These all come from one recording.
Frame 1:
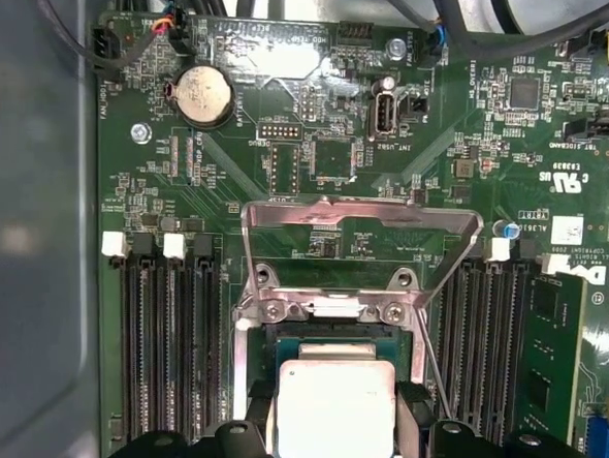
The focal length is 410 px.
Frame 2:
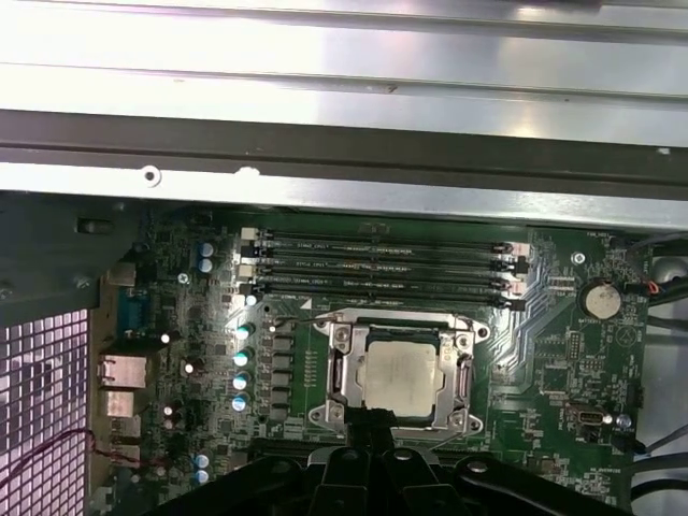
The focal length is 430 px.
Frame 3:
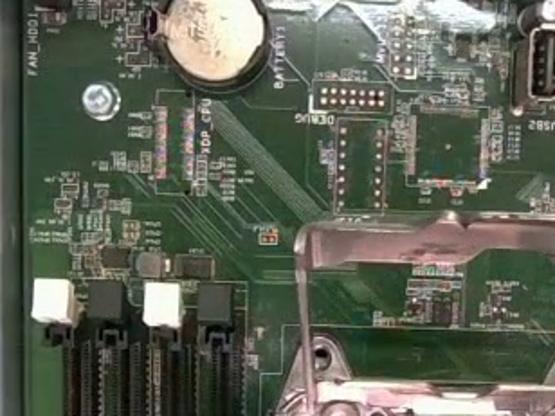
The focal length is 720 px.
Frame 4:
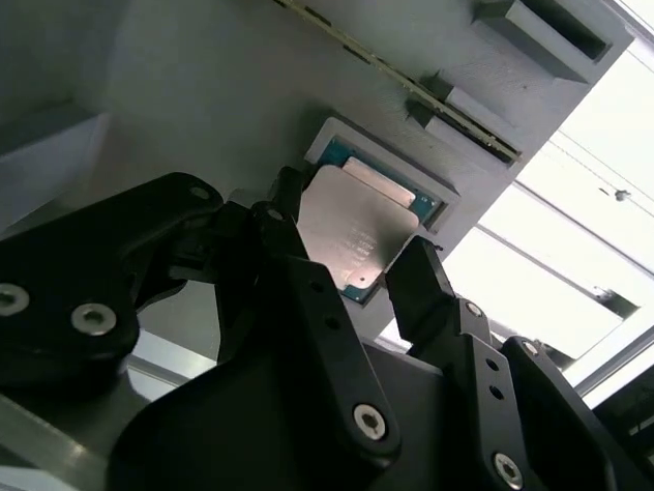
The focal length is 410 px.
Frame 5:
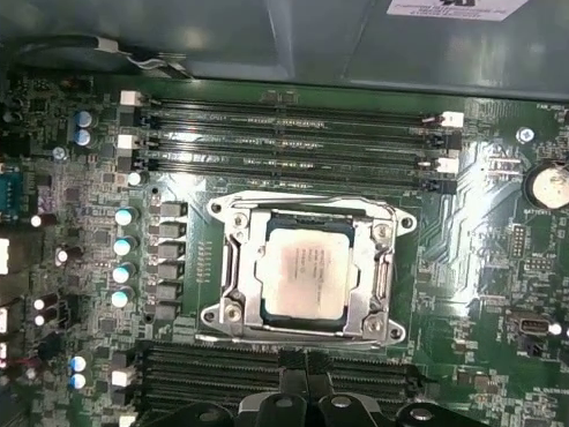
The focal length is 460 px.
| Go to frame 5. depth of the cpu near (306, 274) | 22.6 centimeters. |
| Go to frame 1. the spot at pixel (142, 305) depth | 15.8 centimeters. |
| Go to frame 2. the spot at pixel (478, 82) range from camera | 27.1 centimeters. |
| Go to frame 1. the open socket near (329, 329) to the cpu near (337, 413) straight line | 3.0 centimeters. |
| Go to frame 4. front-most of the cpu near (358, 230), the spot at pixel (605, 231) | The cpu near (358, 230). |
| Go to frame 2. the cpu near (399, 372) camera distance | 24.6 centimeters. |
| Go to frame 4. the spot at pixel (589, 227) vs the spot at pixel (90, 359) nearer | The spot at pixel (90, 359). |
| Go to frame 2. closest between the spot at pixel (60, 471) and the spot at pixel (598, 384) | The spot at pixel (60, 471). |
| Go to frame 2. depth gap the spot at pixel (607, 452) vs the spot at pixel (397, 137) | 15.7 centimeters. |
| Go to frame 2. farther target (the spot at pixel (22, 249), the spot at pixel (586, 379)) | The spot at pixel (586, 379). |
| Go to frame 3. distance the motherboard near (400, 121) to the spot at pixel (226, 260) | 4.8 centimeters. |
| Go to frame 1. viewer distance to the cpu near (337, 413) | 14.2 centimeters. |
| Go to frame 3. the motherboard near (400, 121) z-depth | 15.3 centimeters. |
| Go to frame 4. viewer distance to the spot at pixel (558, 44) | 11.4 centimeters. |
